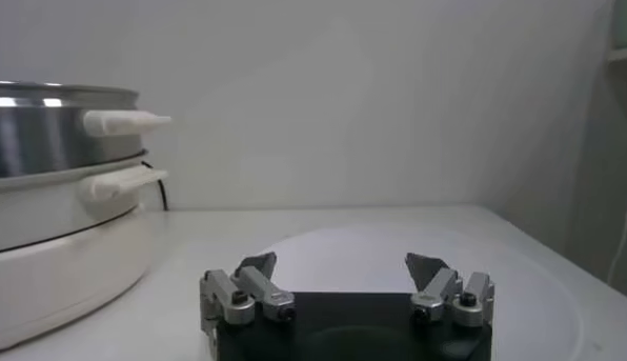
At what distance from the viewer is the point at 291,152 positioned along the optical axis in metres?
0.676

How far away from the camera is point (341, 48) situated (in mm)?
630

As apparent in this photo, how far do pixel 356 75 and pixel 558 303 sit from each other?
48.2 centimetres

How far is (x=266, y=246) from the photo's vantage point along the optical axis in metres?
0.520

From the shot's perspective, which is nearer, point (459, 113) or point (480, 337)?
point (480, 337)

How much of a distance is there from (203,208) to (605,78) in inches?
32.21

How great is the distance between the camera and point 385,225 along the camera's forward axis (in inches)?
23.11

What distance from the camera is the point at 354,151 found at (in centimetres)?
67.0

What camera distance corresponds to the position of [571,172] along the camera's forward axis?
2.170ft

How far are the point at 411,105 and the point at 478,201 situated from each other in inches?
9.41

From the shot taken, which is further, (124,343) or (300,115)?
(300,115)

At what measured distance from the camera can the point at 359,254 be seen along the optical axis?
462 millimetres

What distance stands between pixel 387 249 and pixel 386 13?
0.422 m

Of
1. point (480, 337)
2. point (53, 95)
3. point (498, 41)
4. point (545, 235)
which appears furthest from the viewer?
point (545, 235)

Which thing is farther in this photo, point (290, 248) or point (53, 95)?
point (290, 248)

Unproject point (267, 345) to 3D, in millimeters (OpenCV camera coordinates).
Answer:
(-17, 62, 129)

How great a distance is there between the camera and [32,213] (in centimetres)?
30.2

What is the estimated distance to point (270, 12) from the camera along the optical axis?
2.042 feet

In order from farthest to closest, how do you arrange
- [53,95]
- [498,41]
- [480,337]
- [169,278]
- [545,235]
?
[545,235]
[498,41]
[169,278]
[53,95]
[480,337]

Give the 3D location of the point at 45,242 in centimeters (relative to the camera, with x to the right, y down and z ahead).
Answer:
(-23.8, 5.5, 31.3)

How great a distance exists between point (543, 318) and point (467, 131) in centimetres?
44.1

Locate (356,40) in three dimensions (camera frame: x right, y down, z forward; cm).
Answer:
(7.9, -25.6, 62.6)

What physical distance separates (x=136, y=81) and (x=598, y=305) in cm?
77.0
